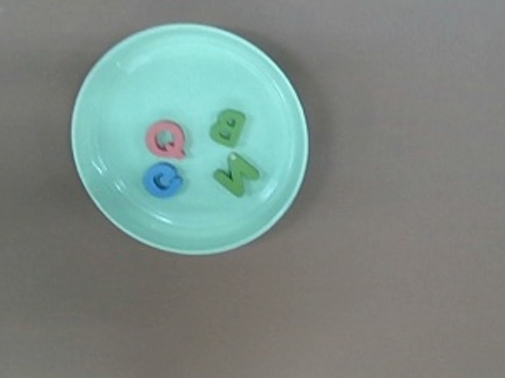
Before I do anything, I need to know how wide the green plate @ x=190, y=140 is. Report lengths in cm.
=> 20.0 centimetres or so.
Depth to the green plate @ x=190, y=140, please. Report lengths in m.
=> Close to 0.565 metres.
